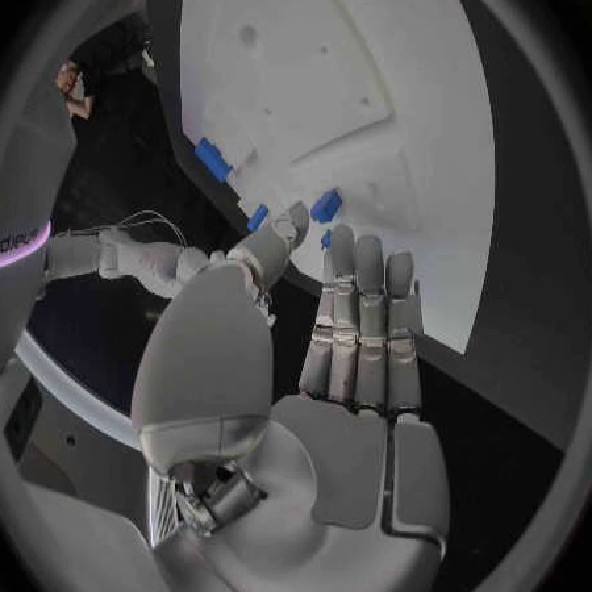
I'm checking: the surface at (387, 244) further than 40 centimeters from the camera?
No.
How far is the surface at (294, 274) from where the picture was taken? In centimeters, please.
Close to 53.1 centimeters.
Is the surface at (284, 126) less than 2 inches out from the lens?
No.
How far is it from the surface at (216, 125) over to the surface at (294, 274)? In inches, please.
Looks like 15.9 inches.
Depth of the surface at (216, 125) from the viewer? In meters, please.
Roughly 0.149 meters.
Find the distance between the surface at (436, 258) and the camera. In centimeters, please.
Estimated at 11.6 centimeters.
